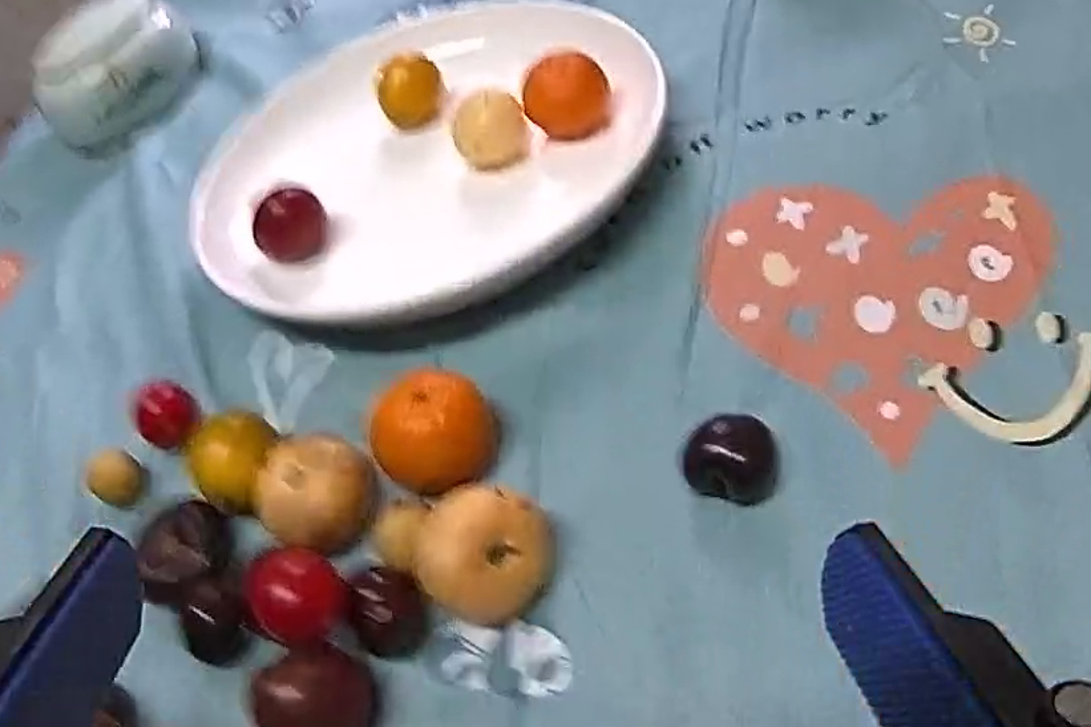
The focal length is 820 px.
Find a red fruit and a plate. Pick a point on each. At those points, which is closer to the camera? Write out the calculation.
Red fruit: at (294, 588), depth ~ 23.8 cm
Plate: at (427, 234), depth ~ 38.9 cm
Compare the depths: 23.8 < 38.9
Answer: red fruit
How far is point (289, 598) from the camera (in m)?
0.24
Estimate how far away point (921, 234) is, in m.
0.30
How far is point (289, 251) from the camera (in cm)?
38.7
